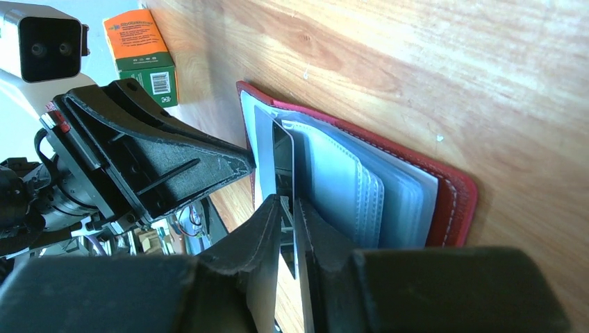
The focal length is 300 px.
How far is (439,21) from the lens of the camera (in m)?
0.074

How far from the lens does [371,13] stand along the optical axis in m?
0.092

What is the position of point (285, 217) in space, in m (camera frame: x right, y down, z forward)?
(-0.003, 0.027, 0.152)

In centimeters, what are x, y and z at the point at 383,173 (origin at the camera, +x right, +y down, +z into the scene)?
(2.8, 0.3, 9.2)

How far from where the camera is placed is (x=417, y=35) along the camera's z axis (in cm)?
8.0

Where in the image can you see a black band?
(283,156)

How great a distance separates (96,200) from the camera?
0.653 ft

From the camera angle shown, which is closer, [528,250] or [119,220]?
[528,250]

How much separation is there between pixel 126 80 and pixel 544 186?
24.7cm

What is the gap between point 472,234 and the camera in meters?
0.082

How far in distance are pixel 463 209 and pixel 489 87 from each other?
32 millimetres

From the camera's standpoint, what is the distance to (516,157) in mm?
67

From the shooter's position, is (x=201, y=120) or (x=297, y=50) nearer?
(x=297, y=50)

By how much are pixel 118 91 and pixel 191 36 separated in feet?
0.334

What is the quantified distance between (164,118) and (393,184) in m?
0.180

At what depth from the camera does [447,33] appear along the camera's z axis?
73mm

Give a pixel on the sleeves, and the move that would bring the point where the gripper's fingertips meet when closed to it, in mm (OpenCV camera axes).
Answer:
[348,188], offset (26, -10, -43)

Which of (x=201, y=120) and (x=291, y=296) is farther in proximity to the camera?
(x=201, y=120)

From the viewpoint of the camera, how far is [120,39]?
38.9cm
